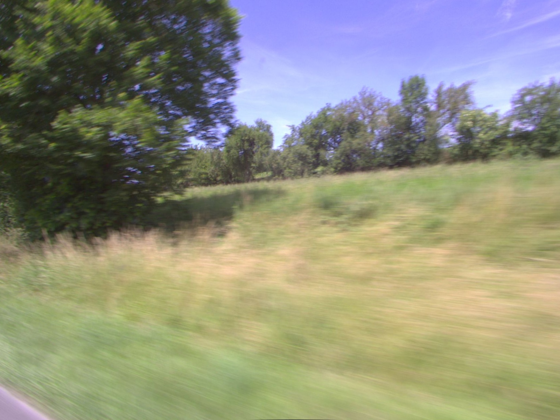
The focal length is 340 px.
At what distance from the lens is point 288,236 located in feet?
30.3

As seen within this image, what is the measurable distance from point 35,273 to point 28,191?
8.94m

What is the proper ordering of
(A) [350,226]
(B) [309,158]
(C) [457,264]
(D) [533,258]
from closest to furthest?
(C) [457,264] < (D) [533,258] < (A) [350,226] < (B) [309,158]

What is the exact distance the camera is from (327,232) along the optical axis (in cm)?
904

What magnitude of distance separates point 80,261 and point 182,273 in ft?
9.19

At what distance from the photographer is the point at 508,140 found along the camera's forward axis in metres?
23.4

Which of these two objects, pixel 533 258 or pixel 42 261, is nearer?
pixel 533 258

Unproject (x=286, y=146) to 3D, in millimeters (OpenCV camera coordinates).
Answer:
(700, -6373, 36276)

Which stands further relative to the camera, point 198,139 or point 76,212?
point 198,139

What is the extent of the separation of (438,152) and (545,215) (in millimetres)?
20968

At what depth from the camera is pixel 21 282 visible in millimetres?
7844

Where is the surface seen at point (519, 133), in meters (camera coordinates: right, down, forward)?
(16.23, -4.95, 22.71)

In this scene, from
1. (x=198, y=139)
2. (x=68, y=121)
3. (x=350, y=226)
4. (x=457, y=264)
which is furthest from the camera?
(x=198, y=139)

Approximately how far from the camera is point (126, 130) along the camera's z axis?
25.8 feet

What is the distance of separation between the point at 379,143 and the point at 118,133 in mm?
26794

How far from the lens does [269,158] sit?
3896 cm

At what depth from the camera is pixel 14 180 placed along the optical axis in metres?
15.4

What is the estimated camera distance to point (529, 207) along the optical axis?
6.63 m

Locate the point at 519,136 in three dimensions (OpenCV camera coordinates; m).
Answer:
(16.70, -4.92, 23.40)

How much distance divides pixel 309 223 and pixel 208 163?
42453mm

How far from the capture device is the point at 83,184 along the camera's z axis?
11.3 metres

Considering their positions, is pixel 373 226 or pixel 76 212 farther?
pixel 76 212

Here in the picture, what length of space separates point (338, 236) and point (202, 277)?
13.2 ft
